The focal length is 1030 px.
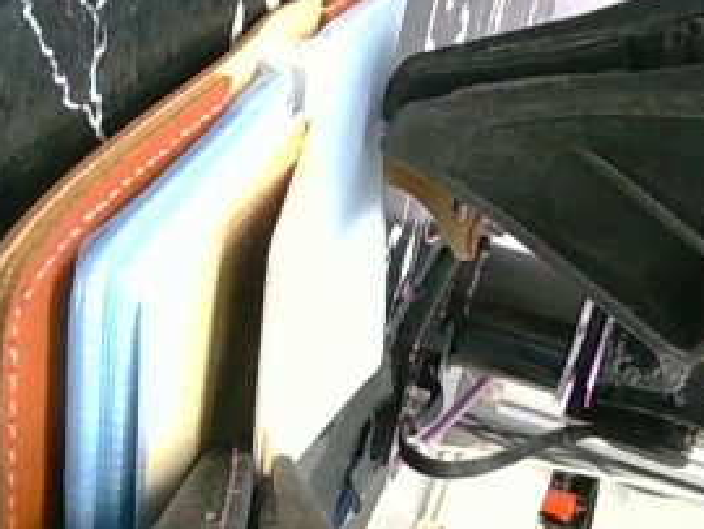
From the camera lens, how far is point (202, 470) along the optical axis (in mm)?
134

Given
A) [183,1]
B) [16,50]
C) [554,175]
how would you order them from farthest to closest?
[554,175] > [183,1] > [16,50]

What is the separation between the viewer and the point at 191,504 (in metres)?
0.119

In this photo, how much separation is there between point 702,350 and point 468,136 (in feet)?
0.217

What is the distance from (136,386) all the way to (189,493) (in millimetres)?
22

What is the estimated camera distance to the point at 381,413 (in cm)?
41.2

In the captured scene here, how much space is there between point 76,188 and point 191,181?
1.8 cm

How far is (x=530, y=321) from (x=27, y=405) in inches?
15.79

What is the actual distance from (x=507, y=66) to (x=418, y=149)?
28 mm

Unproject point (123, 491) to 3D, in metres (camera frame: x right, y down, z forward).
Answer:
(-0.025, 0.025, 0.111)

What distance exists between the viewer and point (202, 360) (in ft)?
0.426

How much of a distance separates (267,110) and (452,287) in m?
0.347

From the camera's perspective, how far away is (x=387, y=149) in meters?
0.205

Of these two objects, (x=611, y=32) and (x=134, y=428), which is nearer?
(x=134, y=428)

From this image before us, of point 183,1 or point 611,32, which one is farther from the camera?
point 611,32

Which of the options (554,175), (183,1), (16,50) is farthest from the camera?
(554,175)

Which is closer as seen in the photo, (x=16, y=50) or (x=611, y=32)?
(x=16, y=50)

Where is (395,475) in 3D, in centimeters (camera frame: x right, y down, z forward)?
(2.2, 11.0, 52.8)

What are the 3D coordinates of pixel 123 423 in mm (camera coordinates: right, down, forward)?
(-24, 17, 107)

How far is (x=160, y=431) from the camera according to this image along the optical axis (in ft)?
0.390

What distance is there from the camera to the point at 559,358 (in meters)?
0.476

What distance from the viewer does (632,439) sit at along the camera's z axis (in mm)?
458

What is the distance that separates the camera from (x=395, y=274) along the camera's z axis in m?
0.359
